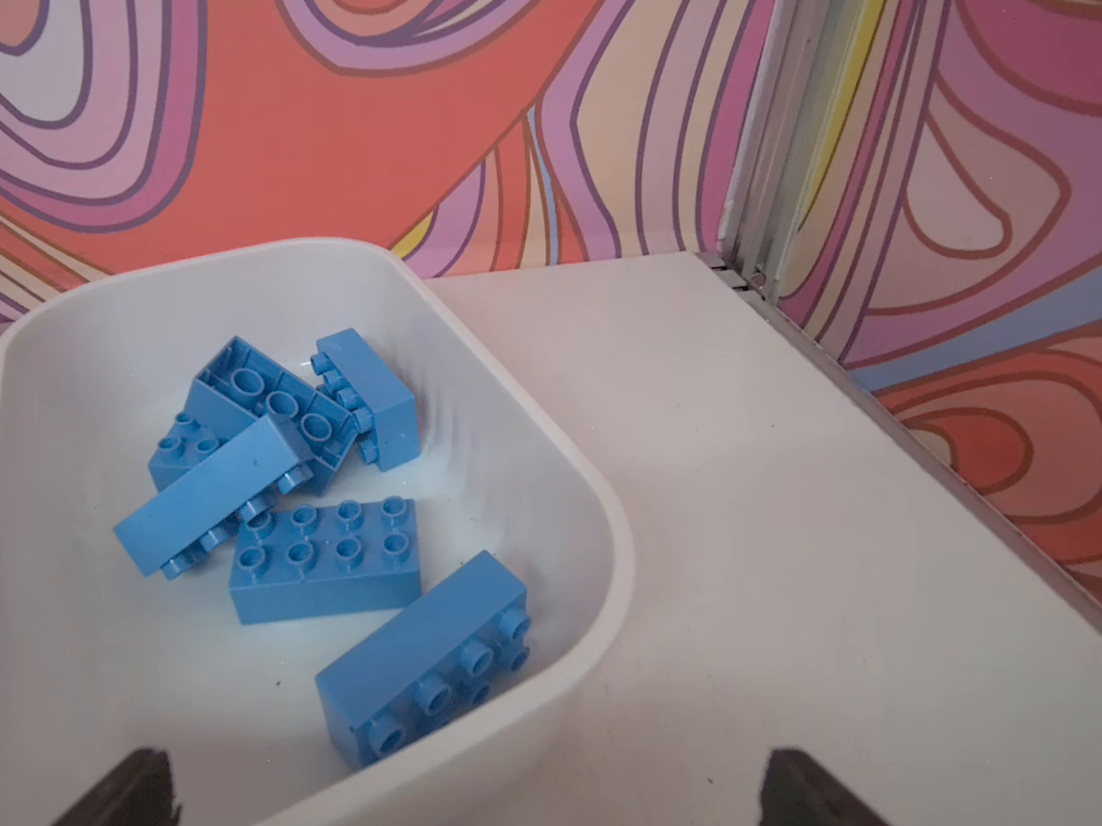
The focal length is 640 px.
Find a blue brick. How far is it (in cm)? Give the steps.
Location: (319, 561)
Opposite edges: (231, 569), (418, 549)
Apparent span = √((418 - 231)² + (569 - 549)²) = 188 px
Actual span ≈ 6.1 cm
Depth = focal length × actual span / apparent span = 640 × 6.1 / 188 = 20.8 cm
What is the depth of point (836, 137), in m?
0.40
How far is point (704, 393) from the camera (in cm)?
32.2
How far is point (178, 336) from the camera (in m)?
0.30
